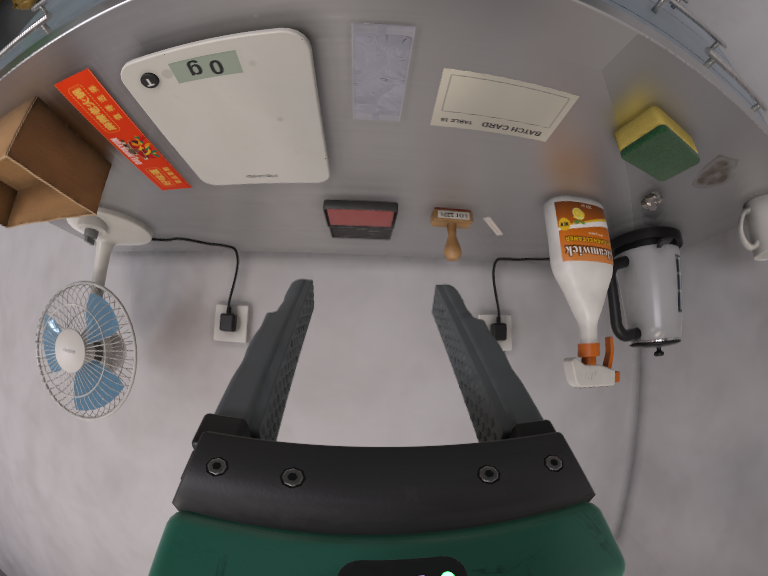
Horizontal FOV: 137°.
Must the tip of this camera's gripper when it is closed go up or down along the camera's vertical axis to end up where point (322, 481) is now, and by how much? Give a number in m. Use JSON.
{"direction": "down", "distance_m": 0.031}

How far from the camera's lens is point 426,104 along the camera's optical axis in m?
0.257

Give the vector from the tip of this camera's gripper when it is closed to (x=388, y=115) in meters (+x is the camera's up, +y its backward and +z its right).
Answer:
(0.167, -0.105, 0.009)

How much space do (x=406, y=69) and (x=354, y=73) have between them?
0.042 metres

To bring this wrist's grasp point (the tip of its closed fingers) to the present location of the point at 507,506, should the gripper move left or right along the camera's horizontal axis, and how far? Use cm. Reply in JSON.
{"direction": "right", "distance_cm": 2.7}

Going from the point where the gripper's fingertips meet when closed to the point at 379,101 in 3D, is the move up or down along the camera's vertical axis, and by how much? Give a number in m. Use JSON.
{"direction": "up", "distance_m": 0.170}

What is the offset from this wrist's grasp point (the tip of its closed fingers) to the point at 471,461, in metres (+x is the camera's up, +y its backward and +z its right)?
(-0.030, 0.112, 0.023)

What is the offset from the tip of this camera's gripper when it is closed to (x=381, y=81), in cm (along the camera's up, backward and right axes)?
(17.5, -6.1, 0.3)

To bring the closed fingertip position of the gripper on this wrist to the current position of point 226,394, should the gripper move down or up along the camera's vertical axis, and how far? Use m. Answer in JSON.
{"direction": "down", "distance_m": 0.026}

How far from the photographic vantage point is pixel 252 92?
215 millimetres

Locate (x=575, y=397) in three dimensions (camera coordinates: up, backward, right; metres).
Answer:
(-0.280, -0.689, 0.489)

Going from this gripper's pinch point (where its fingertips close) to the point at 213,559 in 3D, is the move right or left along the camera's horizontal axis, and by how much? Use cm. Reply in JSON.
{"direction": "left", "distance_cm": 2.1}

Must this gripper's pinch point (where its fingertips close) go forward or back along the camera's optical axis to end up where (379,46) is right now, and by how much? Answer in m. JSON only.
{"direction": "forward", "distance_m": 0.023}

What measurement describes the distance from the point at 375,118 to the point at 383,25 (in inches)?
4.26

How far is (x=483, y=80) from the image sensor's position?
22.0 centimetres

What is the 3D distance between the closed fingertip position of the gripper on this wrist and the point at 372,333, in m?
0.532

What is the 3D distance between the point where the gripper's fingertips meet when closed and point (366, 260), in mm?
560

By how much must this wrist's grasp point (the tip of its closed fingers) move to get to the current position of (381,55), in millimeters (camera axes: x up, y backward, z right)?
(181, -32, 3)

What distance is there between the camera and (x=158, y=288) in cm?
67.6

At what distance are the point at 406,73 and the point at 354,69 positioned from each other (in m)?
0.042
